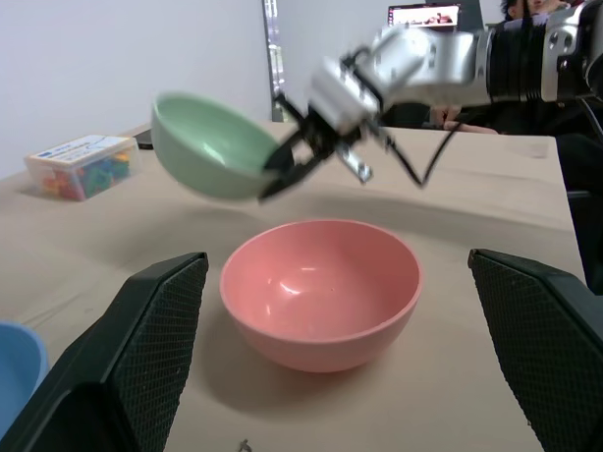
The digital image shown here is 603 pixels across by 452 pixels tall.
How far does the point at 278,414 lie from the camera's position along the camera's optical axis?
22.7cm

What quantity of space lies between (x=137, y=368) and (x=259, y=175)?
0.943 feet

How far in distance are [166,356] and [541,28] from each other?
348mm

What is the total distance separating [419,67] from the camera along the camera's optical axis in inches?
12.57

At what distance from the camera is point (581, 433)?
0.199 feet

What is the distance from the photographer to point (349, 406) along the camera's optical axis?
228 mm

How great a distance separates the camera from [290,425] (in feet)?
0.723

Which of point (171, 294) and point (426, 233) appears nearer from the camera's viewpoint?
point (171, 294)

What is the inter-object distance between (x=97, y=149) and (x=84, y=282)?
0.275 m

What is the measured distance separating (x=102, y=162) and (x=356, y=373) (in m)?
0.494

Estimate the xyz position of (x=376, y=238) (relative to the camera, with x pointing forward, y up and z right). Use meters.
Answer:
(0.304, -0.010, 0.059)

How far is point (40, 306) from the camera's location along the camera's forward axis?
342 millimetres

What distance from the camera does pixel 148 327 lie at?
0.218 feet

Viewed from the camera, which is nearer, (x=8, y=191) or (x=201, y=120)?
(x=201, y=120)

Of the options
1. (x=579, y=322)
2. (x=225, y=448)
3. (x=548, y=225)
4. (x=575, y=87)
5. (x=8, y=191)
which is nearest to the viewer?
(x=579, y=322)

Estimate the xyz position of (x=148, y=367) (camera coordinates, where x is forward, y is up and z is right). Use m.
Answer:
(0.066, -0.024, -0.026)

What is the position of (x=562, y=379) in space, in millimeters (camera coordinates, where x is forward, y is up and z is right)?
(65, -27, 45)

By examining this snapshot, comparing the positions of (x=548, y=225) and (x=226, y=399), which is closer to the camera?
(x=226, y=399)

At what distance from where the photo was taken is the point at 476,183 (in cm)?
49.1

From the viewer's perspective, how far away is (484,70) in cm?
31.3

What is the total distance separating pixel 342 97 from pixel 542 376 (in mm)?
270

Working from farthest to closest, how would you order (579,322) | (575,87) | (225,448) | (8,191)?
(8,191)
(575,87)
(225,448)
(579,322)

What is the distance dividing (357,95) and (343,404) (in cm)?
22.2
